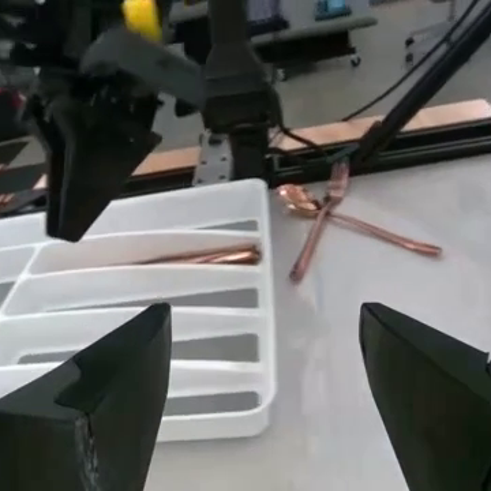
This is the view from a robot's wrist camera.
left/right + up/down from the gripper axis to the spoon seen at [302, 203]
right 0.071 m; down 0.072 m

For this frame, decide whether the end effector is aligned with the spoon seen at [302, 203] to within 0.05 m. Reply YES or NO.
NO

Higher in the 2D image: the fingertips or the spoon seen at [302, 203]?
the spoon seen at [302, 203]

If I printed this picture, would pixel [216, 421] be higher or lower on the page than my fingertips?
lower

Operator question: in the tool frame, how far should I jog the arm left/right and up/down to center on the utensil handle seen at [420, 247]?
right 0.175 m; down 0.090 m

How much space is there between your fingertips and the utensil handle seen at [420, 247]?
0.368 m

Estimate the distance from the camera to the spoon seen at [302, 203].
0.521 m

